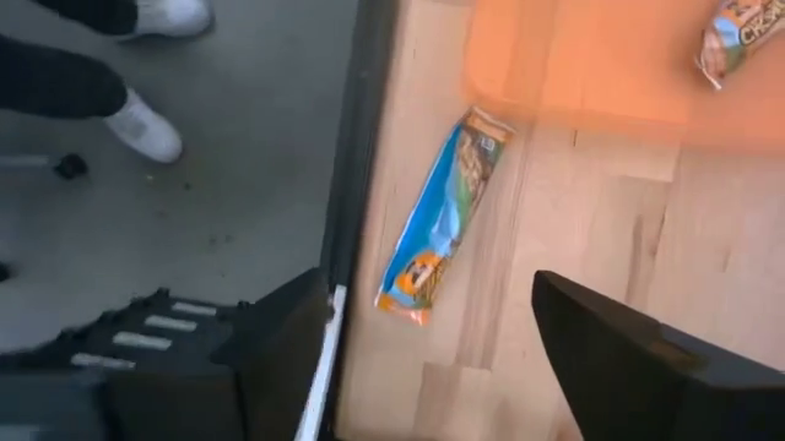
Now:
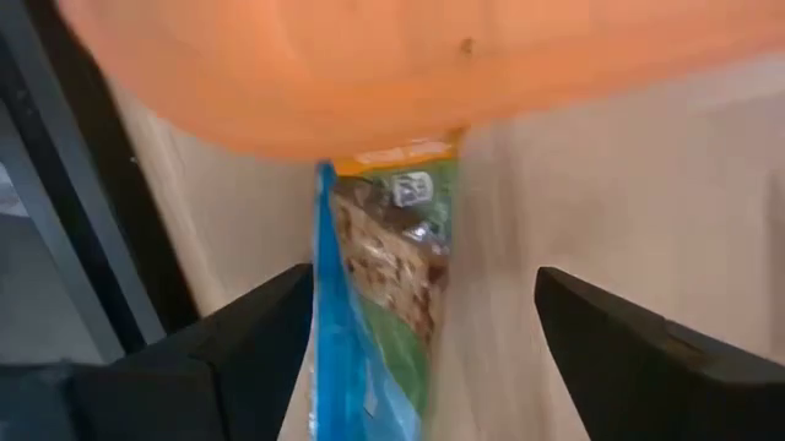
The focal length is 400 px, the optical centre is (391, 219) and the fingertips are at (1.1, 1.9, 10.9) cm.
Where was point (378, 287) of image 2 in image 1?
[464, 169]
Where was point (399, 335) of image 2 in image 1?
[464, 189]
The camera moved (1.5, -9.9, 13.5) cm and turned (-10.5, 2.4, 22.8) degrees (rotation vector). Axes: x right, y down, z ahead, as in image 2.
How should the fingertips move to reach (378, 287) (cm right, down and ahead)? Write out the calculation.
In image 1: (464, 169)
Lens distortion: small
Without the rotation = (464, 169) rotated by (10.5, -2.4, -22.8) degrees = (409, 72)
Disparity in y = 72 - 287 = -215 px
Pixels from centre = 72 - 219 = -147 px
Depth = (focal length * move down - pixels from centre * move ahead) / disparity = (400 * (-9.9) - (-147) * 13.5) / (-215) = (-3960 - (-1984.5)) / (-215) = -1975.5 / (-215) = 9.2 cm
Right of the camera = (x - centre x) * depth / focal length = (378 - 391) * 9.2 / 400 = -0.3 cm
Down from the camera = (y - centre y) * depth / focal length = (287 - 219) * 9.2 / 400 = 1.6 cm
Offset = (right, down, depth) - fingertips = (-0.3, 1.6, 9.2) - (1.1, 1.9, 10.9) = (-1.4, -0.3, -1.7) cm
Is that point where the fingertips would close? yes
